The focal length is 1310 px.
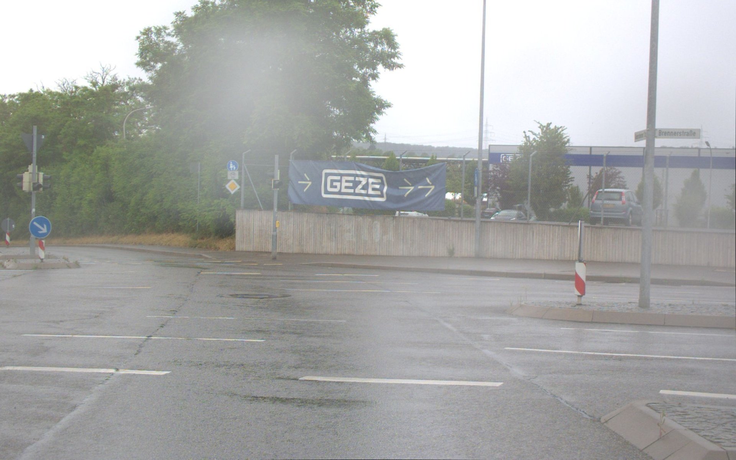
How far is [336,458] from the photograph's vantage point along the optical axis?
808 cm

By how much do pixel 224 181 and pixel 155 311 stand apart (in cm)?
3295

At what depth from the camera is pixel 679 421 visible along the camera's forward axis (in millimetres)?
8746

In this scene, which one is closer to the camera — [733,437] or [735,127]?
[733,437]

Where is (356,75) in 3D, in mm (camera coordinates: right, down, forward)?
(-334, -5458, 48197)

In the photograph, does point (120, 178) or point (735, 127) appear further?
point (120, 178)

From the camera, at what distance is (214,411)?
993 cm

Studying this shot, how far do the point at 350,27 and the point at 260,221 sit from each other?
8.17m

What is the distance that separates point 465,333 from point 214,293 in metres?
8.52

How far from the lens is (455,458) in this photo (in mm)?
7965

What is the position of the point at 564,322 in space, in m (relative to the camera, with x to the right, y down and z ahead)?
(3.03, 1.47, 19.98)

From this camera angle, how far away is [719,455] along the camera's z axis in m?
7.58

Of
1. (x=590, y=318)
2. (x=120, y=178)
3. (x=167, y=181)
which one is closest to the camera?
(x=590, y=318)

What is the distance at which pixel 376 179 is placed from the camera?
43.0 m

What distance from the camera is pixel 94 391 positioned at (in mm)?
10983

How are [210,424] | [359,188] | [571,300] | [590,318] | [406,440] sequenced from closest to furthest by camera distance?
[406,440] < [210,424] < [590,318] < [571,300] < [359,188]

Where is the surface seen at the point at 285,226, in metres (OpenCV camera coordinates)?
(-2.53, 0.04, 41.38)

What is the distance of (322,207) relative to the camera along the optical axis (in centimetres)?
4939

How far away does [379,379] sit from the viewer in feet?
39.3

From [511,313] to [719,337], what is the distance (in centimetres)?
390

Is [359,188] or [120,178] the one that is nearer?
[359,188]

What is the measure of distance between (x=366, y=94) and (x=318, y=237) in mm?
8977

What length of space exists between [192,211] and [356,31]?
45.7ft
